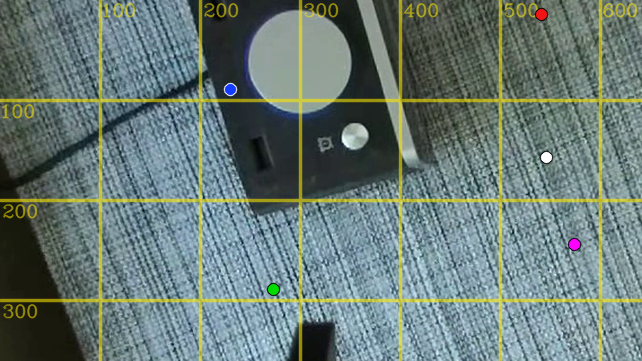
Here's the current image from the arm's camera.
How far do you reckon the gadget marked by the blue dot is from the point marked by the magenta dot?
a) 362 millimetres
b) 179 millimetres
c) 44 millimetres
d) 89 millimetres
b) 179 millimetres
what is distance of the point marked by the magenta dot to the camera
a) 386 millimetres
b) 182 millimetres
a) 386 millimetres
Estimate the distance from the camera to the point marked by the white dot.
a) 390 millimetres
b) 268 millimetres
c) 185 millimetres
a) 390 millimetres
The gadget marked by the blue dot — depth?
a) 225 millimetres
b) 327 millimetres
b) 327 millimetres
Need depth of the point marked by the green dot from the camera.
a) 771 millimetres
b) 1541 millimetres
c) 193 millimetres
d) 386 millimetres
d) 386 millimetres
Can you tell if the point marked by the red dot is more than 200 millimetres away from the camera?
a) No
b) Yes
b) Yes
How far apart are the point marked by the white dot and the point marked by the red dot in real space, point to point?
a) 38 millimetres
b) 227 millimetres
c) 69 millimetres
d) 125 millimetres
c) 69 millimetres
